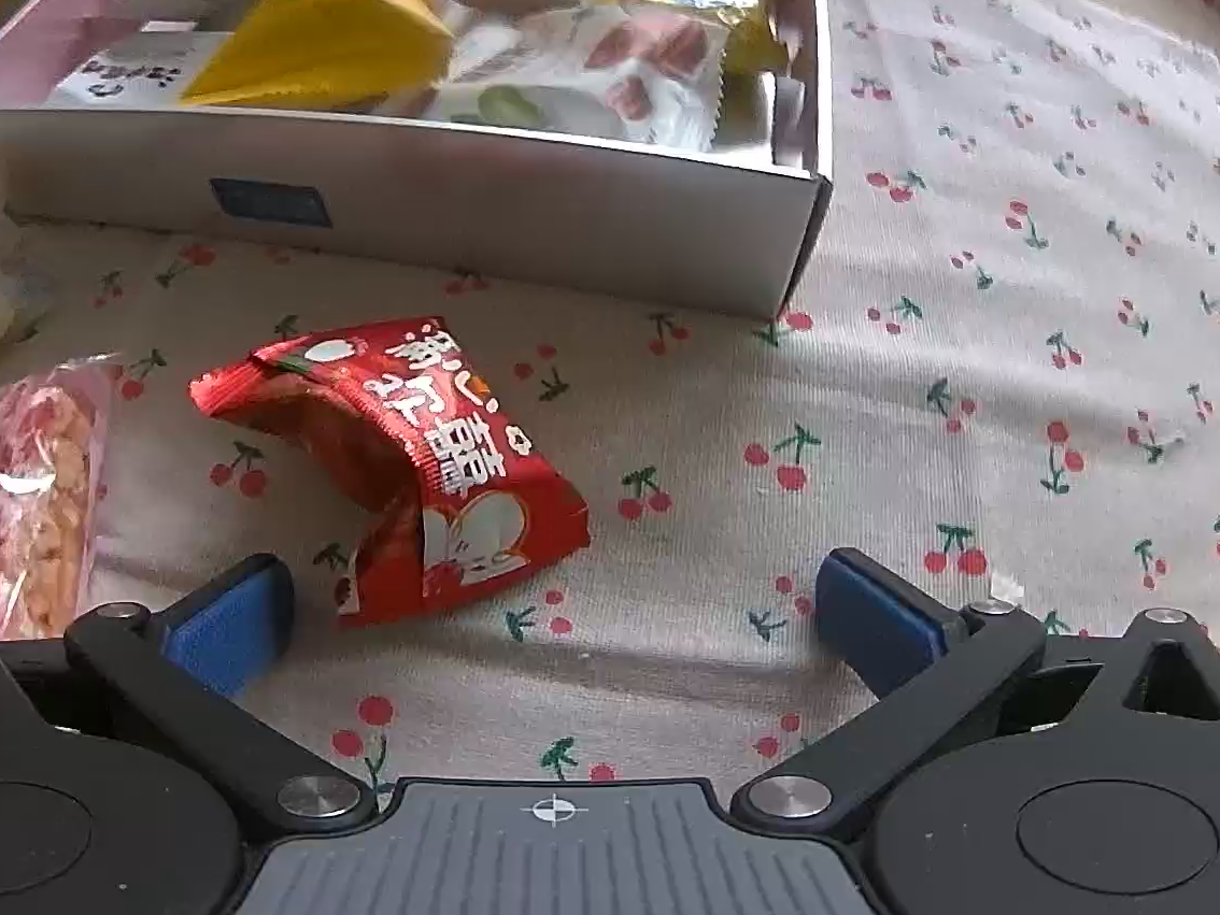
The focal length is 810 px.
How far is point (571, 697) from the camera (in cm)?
13.7
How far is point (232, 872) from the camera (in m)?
0.046
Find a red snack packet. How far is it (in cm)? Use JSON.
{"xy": [407, 430], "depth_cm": 12.7}
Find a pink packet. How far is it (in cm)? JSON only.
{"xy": [6, 537], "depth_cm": 12.5}
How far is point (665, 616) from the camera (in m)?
0.145
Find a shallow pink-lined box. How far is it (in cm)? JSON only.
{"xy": [718, 230], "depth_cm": 16.2}
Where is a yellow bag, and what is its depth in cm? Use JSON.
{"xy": [348, 27], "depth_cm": 17.8}
